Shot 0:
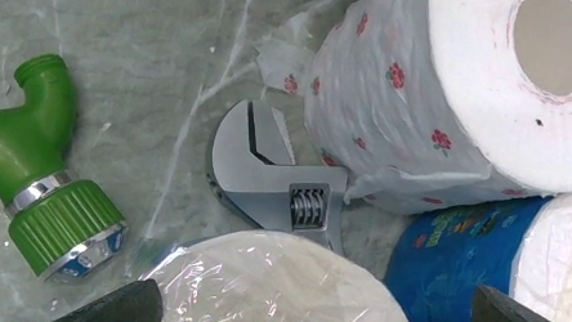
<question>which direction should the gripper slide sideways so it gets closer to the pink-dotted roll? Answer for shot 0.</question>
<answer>right</answer>
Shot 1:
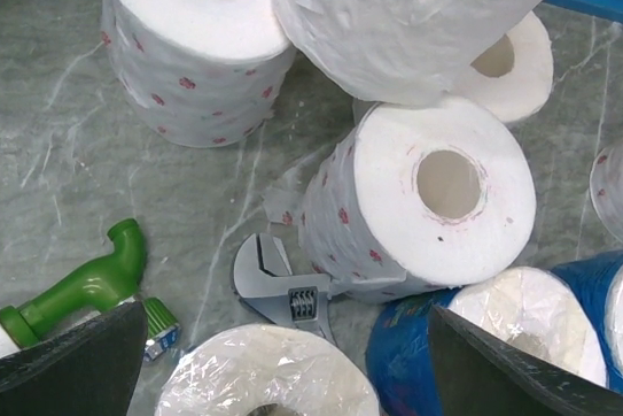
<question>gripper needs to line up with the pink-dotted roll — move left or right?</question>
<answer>left</answer>
